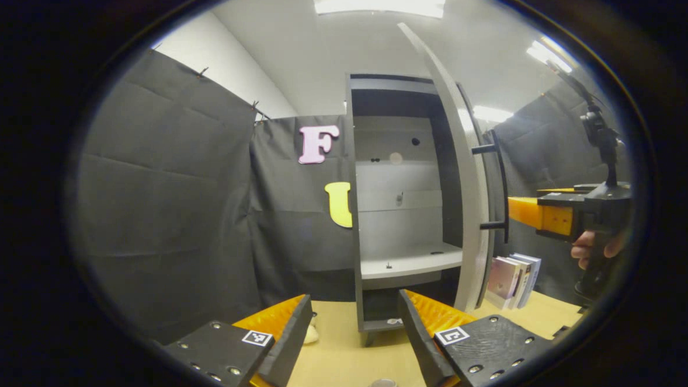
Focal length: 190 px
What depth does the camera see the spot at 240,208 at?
About 102 cm.

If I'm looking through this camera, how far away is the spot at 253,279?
It's 95 cm away.

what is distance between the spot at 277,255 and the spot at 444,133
It comes to 114 cm.

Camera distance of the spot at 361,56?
Depth: 184 cm.

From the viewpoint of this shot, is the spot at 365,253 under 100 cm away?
Yes.

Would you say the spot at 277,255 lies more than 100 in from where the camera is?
No.

